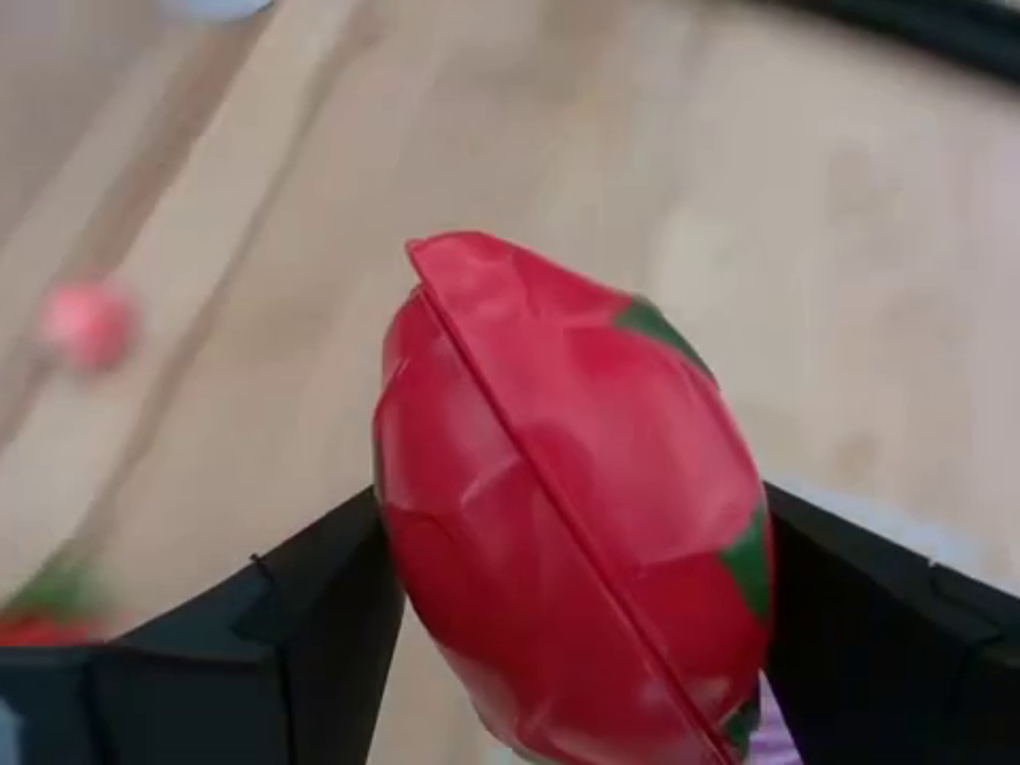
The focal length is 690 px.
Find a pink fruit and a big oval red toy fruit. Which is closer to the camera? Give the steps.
Pink fruit: pixel (86, 321), depth ≈ 26.0 cm
Big oval red toy fruit: pixel (568, 481), depth ≈ 6.9 cm
Comparison: 6.9 < 26.0
Closer to the camera: big oval red toy fruit
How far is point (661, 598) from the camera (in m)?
0.068
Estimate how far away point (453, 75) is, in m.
0.386
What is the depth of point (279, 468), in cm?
27.4
